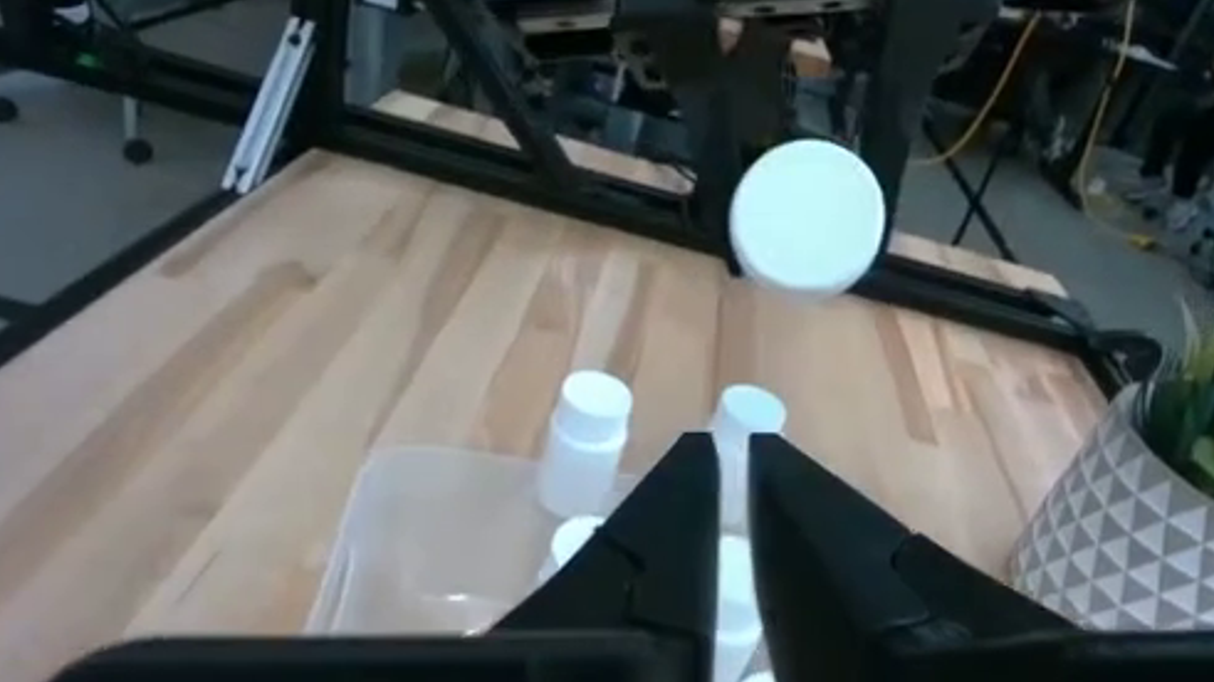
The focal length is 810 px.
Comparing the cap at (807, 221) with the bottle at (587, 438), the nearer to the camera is the cap.
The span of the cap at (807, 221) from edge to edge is 0.036 m.
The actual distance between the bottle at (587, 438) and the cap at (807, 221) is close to 0.230 m.
